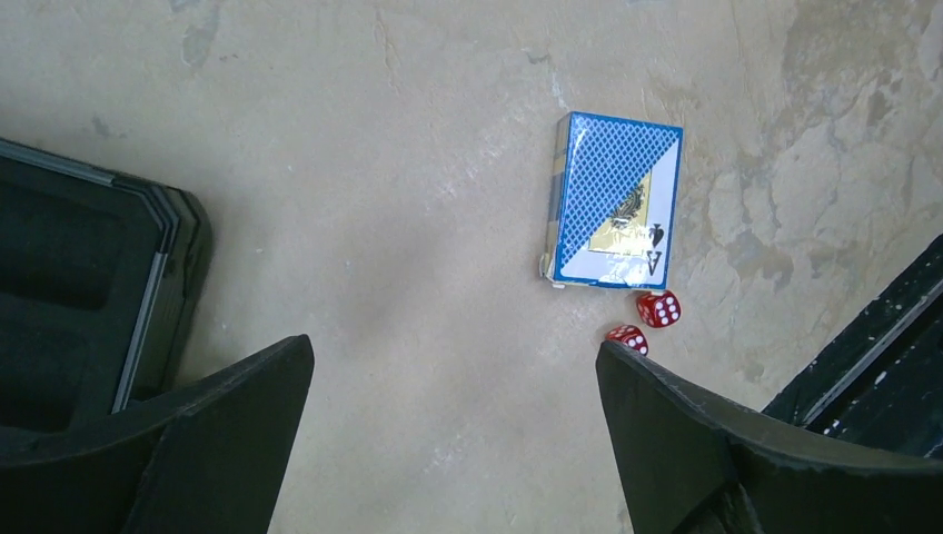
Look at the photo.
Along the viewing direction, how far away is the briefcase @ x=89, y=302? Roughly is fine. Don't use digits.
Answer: twenty centimetres
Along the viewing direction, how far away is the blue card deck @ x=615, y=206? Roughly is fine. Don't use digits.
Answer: twenty-six centimetres
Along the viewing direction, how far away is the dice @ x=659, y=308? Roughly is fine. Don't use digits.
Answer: twenty-seven centimetres
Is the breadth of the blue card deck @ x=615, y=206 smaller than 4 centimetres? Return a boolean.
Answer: false
